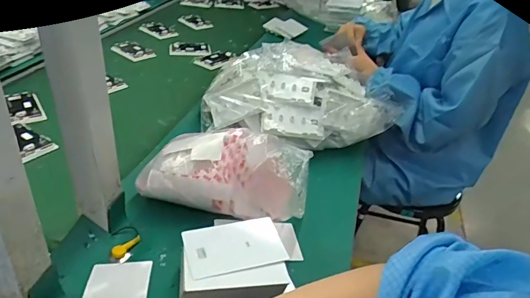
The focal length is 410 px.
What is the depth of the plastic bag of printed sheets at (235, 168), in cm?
54.1
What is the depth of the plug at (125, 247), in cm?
48.9
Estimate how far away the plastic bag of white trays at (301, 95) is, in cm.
71.0
